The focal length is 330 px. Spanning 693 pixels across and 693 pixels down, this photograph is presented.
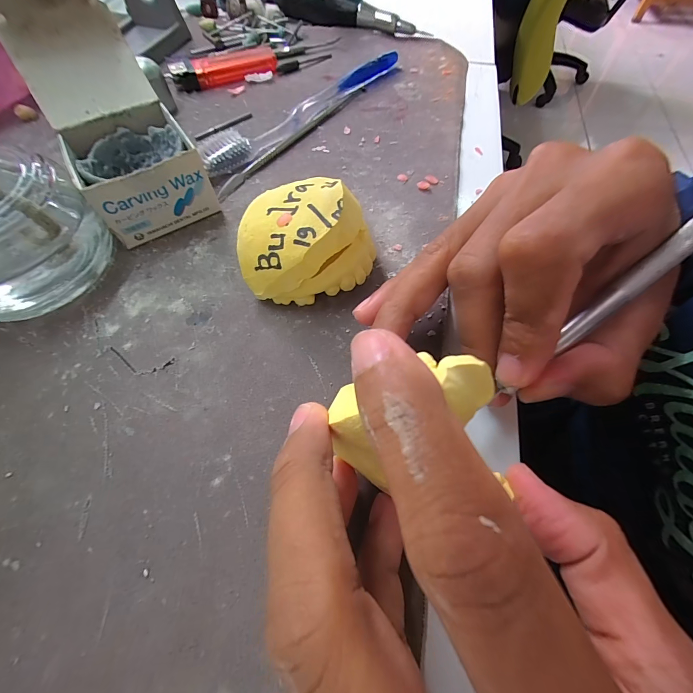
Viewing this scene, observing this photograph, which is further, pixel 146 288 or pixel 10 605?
pixel 146 288

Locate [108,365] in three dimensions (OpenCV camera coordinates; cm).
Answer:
(-10.2, 0.8, 14.3)

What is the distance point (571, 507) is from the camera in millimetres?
93

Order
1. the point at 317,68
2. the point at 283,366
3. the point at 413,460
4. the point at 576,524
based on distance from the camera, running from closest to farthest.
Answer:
the point at 413,460
the point at 576,524
the point at 283,366
the point at 317,68

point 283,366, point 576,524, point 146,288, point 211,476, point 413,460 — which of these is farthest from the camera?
point 146,288

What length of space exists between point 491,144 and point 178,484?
10.26 inches

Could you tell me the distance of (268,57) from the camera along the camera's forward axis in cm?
26.2

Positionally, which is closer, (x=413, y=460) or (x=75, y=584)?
(x=413, y=460)

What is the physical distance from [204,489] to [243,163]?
188mm

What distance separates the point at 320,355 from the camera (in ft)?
0.477

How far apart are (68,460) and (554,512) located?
0.165 meters

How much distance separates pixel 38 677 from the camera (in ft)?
0.316

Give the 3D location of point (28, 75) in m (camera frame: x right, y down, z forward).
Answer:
(-0.153, -0.131, 0.160)

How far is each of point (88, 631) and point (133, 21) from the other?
1.429 feet

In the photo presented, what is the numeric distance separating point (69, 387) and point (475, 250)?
0.549ft

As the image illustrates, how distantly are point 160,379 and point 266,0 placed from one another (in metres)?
0.363

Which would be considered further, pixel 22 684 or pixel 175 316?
pixel 175 316

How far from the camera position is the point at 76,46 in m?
0.168

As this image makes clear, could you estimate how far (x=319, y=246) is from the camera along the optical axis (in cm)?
13.4

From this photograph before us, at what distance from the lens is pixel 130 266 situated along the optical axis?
169 millimetres

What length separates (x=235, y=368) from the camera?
143mm

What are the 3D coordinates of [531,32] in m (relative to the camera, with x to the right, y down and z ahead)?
(0.524, -0.889, 0.941)

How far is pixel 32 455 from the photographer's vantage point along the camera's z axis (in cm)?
12.6
